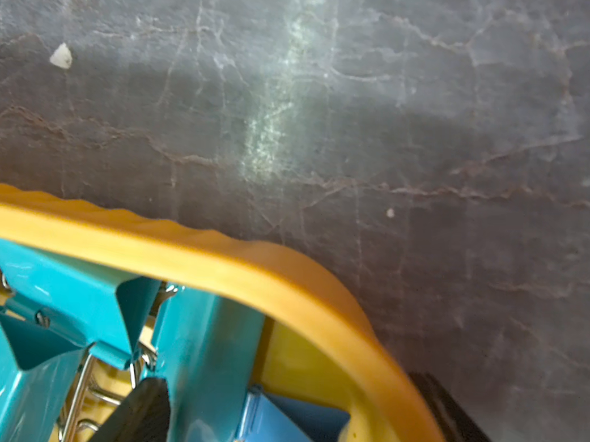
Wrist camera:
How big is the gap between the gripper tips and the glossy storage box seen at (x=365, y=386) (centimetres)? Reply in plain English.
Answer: Roughly 4.0 centimeters.
